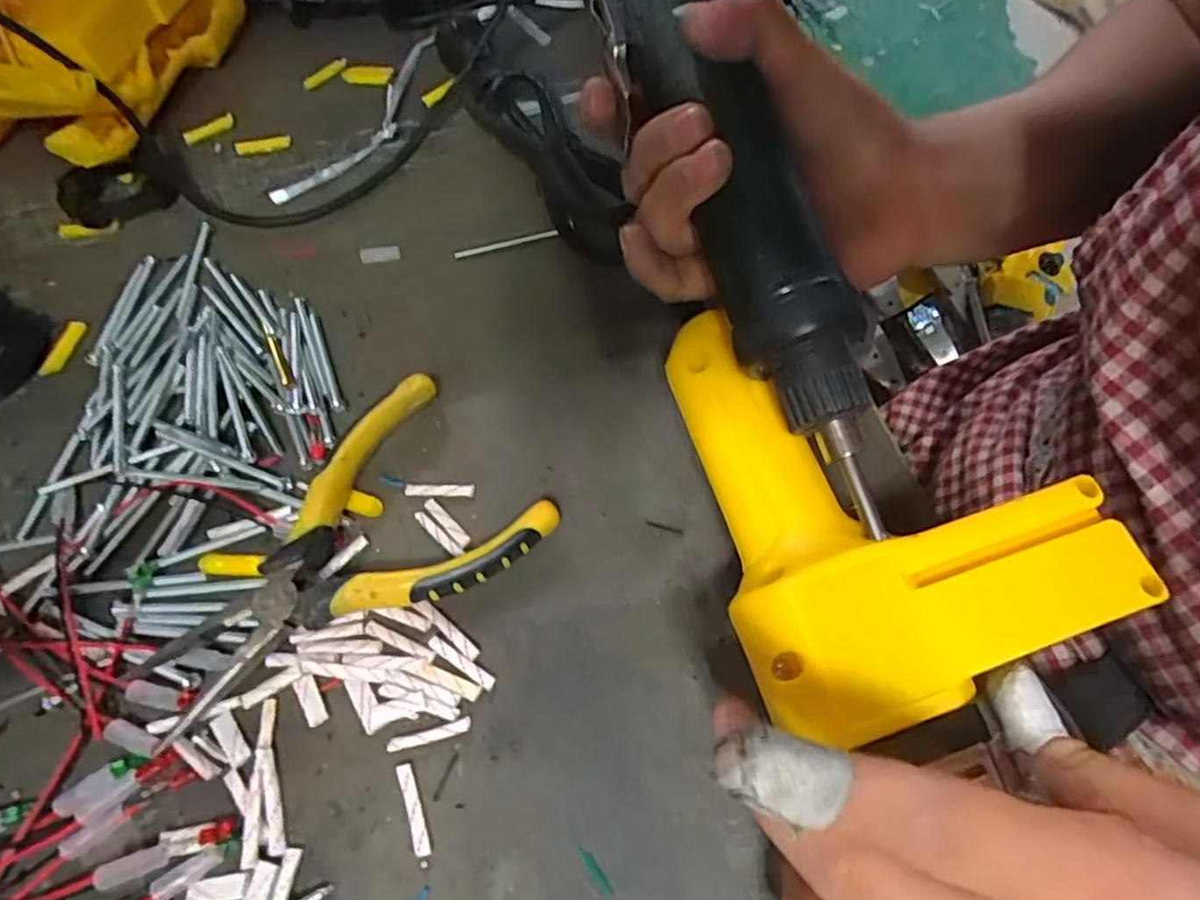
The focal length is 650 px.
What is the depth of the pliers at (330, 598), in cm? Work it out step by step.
Edges: (158, 749), (556, 505)
Actual span parallel to the image plane: about 17.9 cm
Span in pixels = sqrt((556 - 158)^2 + (749 - 505)^2) = 467 px
Depth = focal length * actual span / span in pixels = 650 * 17.9 / 467 = 24.9 cm
